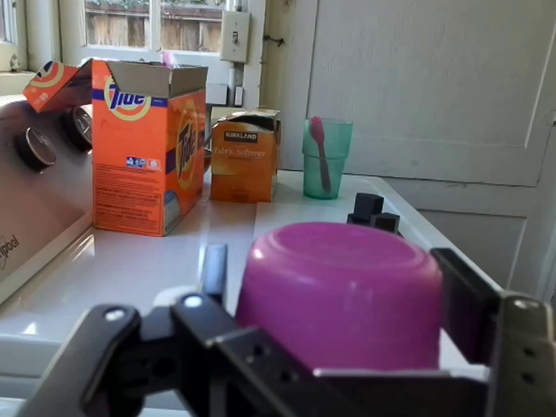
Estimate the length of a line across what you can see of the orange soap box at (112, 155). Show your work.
Physical size ≈ 21.5 cm
Edges: (110, 229), (115, 61)
Size in pixels = √((115 - 110)² + (229 - 61)²) = 168 px
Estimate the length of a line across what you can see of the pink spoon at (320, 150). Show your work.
Physical size ≈ 13.9 cm
Edges: (313, 116), (329, 191)
Size in pixels = √((329 - 313)² + (191 - 116)²) = 77 px
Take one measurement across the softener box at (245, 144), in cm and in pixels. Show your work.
Physical size ≈ 15.3 cm
Edges: (245, 202), (246, 111)
Size in pixels = √((246 - 245)² + (202 - 111)²) = 91 px
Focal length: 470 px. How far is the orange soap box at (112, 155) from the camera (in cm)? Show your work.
Depth = focal length × physical size / size in pixels = 470 × 21.5 / 168 = 60.1 cm
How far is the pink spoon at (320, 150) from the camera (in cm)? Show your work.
Depth = focal length × physical size / size in pixels = 470 × 13.9 / 77 = 84.8 cm
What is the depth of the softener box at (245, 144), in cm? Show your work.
Depth = focal length × physical size / size in pixels = 470 × 15.3 / 91 = 79.0 cm
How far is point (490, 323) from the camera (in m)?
0.12
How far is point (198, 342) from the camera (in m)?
0.10
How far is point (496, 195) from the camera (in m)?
1.27
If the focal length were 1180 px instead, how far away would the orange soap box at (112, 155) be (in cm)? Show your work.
Depth = focal length × physical size / size in pixels = 1180 × 21.5 / 168 = 151.0 cm
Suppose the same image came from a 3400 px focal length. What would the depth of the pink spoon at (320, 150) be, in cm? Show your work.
Depth = focal length × physical size / size in pixels = 3400 × 13.9 / 77 = 613.8 cm
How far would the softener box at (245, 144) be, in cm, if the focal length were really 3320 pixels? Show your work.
Depth = focal length × physical size / size in pixels = 3320 × 15.3 / 91 = 558.2 cm
